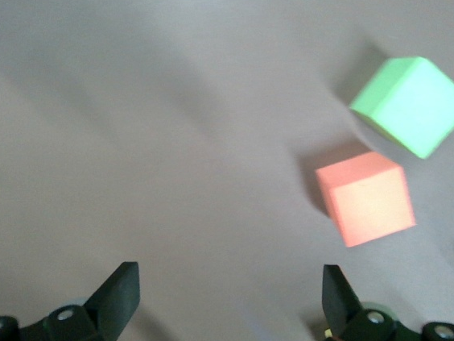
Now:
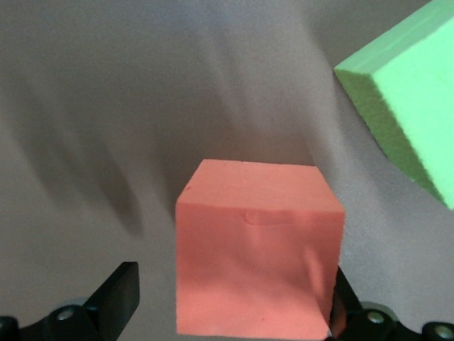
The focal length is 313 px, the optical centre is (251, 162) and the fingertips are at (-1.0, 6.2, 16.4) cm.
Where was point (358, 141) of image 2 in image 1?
[372, 137]
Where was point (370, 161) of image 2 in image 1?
[381, 145]
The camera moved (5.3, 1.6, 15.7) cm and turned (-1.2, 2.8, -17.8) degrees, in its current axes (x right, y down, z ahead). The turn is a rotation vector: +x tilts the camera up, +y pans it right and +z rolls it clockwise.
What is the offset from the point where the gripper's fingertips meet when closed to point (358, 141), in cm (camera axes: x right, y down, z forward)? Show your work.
In image 1: (372, 137)
Lens distortion: small
Without the rotation = (372, 137) rotated by (1.2, -2.8, 17.8) degrees = (358, 166)
Disparity in y = 166 - 141 = 25 px
Pixels from centre = 166 - 162 = 4 px
Depth = (focal length · move down - pixels from centre · move ahead) / disparity = (313 · 1.6 - 4 · 15.7) / 25 = (500.8 - 62.8) / 25 = 438 / 25 = 17.5 cm
Right of the camera = (x - centre x) · depth / focal length = (358 - 251) · 17.5 / 313 = 6.0 cm
Down from the camera = (y - centre y) · depth / focal length = (141 - 162) · 17.5 / 313 = -1.2 cm
From the fingertips = (right, down, depth) - fingertips = (6.0, -1.2, 17.5) - (-1.0, 6.2, 16.4) = (7.0, -7.4, 1.1) cm
Is that point where the fingertips would close? no
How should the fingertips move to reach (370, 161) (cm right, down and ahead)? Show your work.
In image 1: (381, 145)
Lens distortion: small, but there's too little parallax to triangulate reliably
Depth by eye ≈ 17.0 cm
Right of the camera = (x - centre x) · depth / focal length = (370 - 251) · 17.0 / 313 = 6.5 cm
Down from the camera = (y - centre y) · depth / focal length = (161 - 162) · 17.0 / 313 = -0.1 cm
From the fingertips = (right, down, depth) - fingertips = (6.5, -0.1, 17.0) - (-1.0, 6.2, 16.4) = (7.5, -6.3, 0.6) cm
Is that point where the fingertips would close? no
